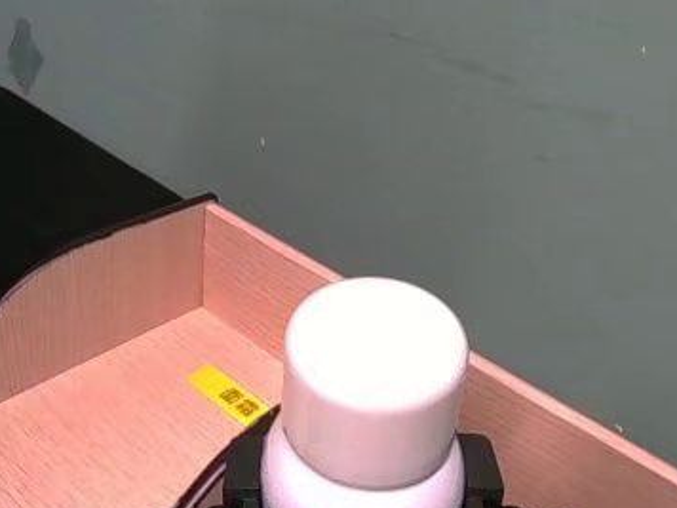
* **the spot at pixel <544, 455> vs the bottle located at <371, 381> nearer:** bottle located at <371, 381>
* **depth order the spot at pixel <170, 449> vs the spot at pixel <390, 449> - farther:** spot at pixel <170, 449>
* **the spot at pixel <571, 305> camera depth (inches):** 16
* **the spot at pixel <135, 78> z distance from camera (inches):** 24
